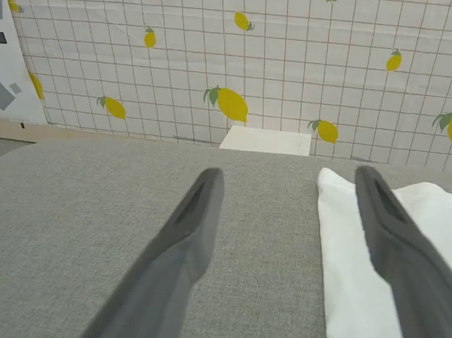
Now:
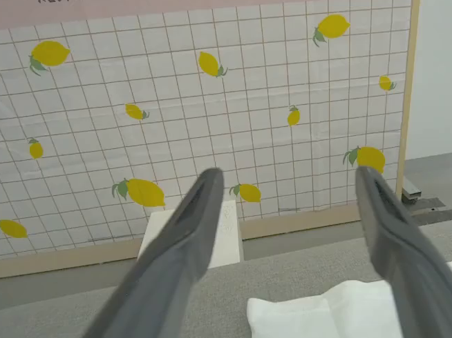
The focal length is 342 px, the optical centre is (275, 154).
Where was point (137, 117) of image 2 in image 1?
[243, 28]
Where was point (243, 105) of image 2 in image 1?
[345, 38]
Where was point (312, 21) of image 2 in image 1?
out of view
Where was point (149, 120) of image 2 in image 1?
[253, 33]
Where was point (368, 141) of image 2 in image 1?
out of view
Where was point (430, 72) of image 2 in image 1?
out of view
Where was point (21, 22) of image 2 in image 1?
out of view
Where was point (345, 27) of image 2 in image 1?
out of view
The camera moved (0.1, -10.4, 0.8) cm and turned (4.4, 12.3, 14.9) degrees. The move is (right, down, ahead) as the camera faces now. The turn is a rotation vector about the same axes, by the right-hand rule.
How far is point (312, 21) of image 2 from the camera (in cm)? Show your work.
In image 1: out of view, so can't triangulate
Estimated depth ≈ 74.8 cm
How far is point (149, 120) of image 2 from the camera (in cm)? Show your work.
In image 1: (253, 33)
Lens distortion: small
Without the rotation = (253, 33) rotated by (-4.4, -12.3, -14.9) degrees = (151, 76)
Shift in y = 76 - 120 = -44 px
Pixels from centre = 76 - 154 = -78 px
Depth = (focal length * move down - pixels from centre * move ahead) / shift = (342 * (-10.4) - (-78) * 0.8) / (-44) = (-3556.8 - (-62.4)) / (-44) = -3494.4 / (-44) = 79.4 cm
